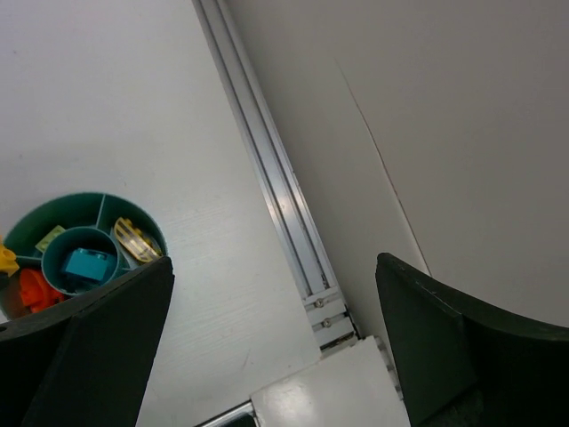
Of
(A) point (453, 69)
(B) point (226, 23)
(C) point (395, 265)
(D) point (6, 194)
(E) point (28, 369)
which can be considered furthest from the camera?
(B) point (226, 23)

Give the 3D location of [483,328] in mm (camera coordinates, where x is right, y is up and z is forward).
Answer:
(39, -23, 70)

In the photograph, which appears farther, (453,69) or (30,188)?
(30,188)

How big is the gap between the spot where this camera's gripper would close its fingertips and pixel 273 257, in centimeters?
34.6

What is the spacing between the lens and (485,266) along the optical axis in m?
0.338

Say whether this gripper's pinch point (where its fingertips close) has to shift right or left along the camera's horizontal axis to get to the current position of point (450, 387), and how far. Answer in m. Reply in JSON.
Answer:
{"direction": "right", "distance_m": 0.044}

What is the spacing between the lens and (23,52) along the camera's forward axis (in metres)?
0.466

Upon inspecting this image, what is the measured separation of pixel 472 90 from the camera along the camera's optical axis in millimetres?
308

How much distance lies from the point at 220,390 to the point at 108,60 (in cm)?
47.7

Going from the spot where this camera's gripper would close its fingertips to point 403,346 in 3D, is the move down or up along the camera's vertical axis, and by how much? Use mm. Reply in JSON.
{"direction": "down", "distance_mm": 24}

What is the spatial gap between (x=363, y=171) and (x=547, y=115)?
20.9 cm

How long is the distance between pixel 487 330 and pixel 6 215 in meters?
0.497

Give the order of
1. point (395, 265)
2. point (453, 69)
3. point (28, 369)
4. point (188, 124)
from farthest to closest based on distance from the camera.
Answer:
point (188, 124)
point (453, 69)
point (395, 265)
point (28, 369)

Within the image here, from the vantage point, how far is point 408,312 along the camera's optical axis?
10.9cm

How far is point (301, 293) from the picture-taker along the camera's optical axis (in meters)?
0.510

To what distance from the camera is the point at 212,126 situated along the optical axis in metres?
0.524

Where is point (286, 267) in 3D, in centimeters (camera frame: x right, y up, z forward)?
(0.0, -7.2, 49.5)

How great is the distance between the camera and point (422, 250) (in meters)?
0.397

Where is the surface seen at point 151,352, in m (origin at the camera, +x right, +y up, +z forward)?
(-0.048, -0.048, 0.124)

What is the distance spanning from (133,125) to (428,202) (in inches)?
15.62

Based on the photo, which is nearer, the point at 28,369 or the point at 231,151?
the point at 28,369

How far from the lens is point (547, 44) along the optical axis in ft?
0.834

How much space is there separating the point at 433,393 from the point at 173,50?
58.4 centimetres

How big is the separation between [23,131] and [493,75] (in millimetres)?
525

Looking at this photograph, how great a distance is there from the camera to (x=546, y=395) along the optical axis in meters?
0.056

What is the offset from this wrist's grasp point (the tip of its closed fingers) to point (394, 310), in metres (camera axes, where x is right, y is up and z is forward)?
(0.043, -0.014, -0.026)

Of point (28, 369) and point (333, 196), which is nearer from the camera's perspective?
point (28, 369)
